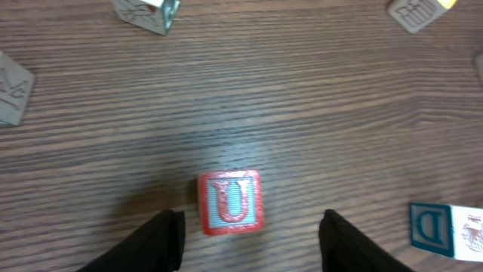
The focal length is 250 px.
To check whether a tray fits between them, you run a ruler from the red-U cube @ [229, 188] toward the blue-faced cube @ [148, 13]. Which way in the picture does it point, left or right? left
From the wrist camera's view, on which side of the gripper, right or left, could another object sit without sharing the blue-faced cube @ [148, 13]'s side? right
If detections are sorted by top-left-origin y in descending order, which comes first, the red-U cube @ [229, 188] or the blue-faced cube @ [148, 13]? the red-U cube
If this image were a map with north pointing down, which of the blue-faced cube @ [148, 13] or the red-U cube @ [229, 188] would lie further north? the red-U cube
